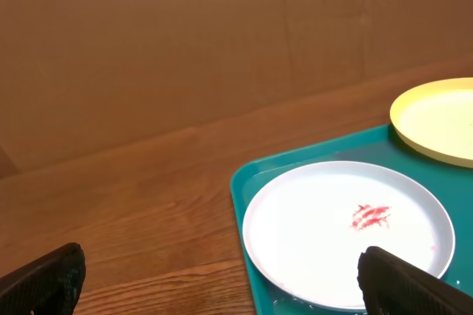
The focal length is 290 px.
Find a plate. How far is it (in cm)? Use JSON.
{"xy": [337, 206], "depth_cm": 31.0}
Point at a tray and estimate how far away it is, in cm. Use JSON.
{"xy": [465, 188], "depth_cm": 29.1}
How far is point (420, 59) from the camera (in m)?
0.586
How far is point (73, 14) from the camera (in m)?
0.507
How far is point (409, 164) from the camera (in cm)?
34.1
